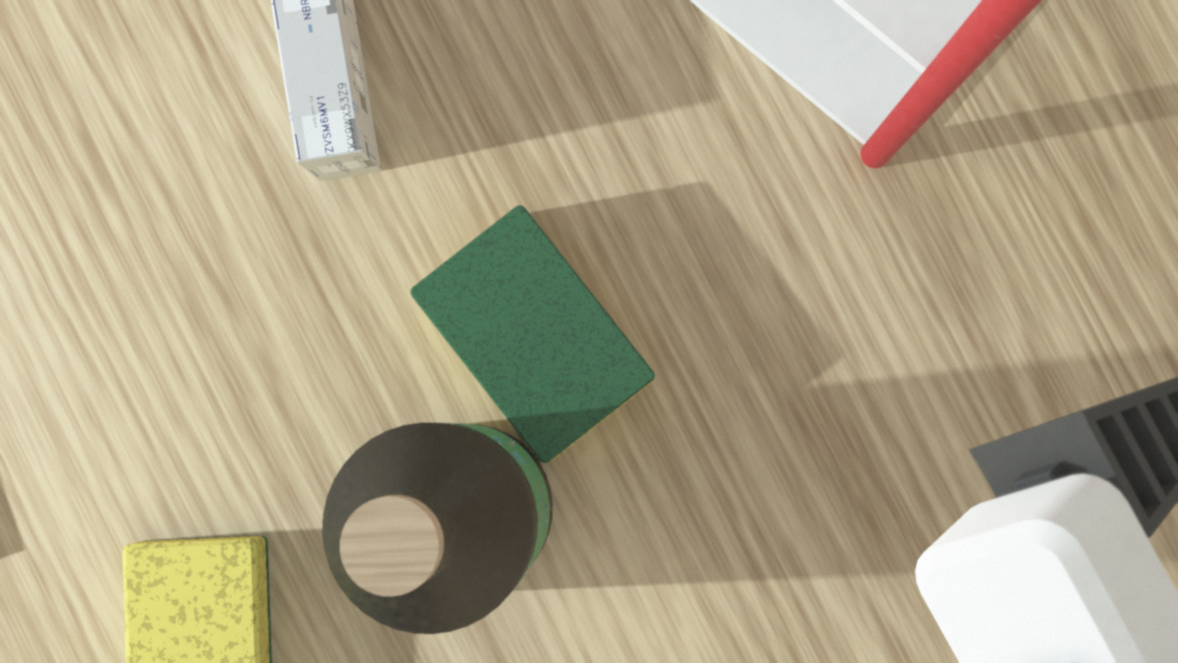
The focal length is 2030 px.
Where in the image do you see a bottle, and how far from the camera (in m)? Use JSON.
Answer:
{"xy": [435, 524], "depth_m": 0.620}

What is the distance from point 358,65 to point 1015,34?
0.972 ft

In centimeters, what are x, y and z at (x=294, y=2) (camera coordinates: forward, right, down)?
(86.0, -12.5, -13.9)

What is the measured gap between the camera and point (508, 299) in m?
0.884

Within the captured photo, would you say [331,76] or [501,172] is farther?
[501,172]

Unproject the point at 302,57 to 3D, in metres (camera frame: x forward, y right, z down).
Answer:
(0.859, -0.121, -0.116)

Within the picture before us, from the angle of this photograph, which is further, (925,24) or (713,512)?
(713,512)

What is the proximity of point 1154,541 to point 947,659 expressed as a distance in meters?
0.107

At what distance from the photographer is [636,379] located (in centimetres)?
88.1

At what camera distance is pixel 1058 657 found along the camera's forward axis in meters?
0.434

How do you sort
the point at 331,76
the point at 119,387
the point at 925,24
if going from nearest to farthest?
the point at 925,24, the point at 331,76, the point at 119,387

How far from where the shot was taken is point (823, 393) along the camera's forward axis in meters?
0.915

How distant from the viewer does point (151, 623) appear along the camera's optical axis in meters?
0.884

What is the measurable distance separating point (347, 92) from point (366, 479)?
0.717 feet

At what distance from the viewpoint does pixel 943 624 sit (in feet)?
1.479

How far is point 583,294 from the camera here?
0.883 metres

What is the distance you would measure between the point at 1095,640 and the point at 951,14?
350 mm

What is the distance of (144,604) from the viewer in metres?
0.884
